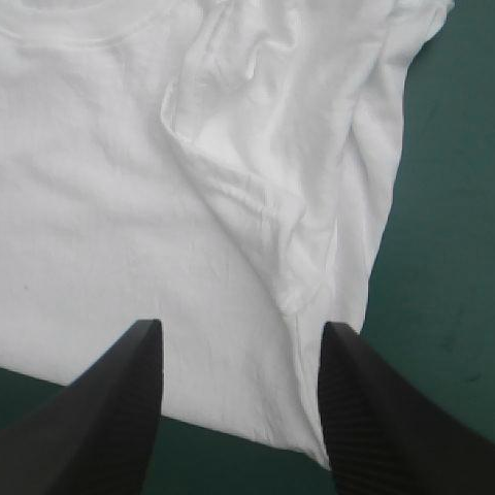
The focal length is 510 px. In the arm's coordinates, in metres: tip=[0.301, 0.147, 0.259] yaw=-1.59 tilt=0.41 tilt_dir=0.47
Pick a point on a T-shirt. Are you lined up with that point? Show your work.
T-shirt: at (180, 162)
Going straight down, the gripper lands at: (296, 281)
Offset right in the picture ~ -0.069 m
Offset up in the picture ~ 0.067 m
Picture right, in the arm's axes = (cos(yaw), sin(yaw)) = (cos(-1.59), sin(-1.59)) = (-0.019, -1.000)
Picture up, in the arm's axes = (-sin(yaw), cos(yaw)) = (1.000, -0.019)
Move = offset right * picture right + offset up * picture up = -0.069 * (-0.019, -1.000) + 0.067 * (1.000, -0.019) = (0.068, 0.068) m
Target = tip + move = (0.301, 0.147) + (0.068, 0.068) = (0.369, 0.215) m
Distance to move = sqrt(0.068**2 + 0.068**2) = 0.096 m
Lined up (within 0.02 m)? 0.096 >= 0.02, so no
